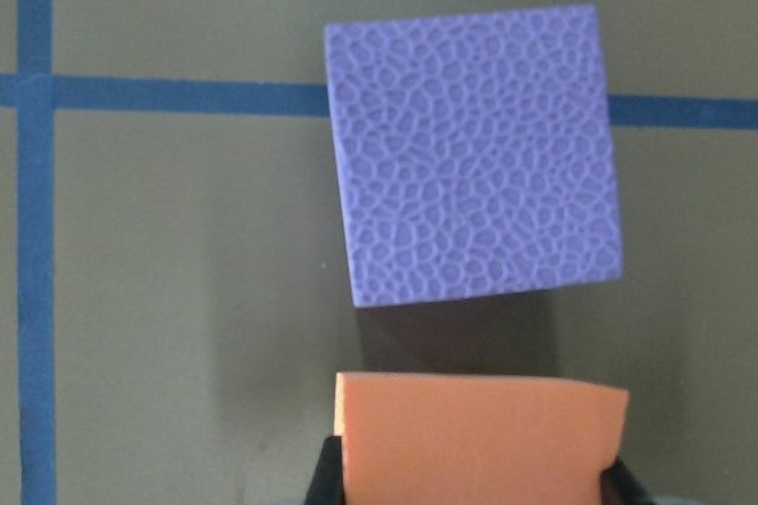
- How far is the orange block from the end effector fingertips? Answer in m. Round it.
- The orange block sits 0.03 metres from the gripper's fingertips.
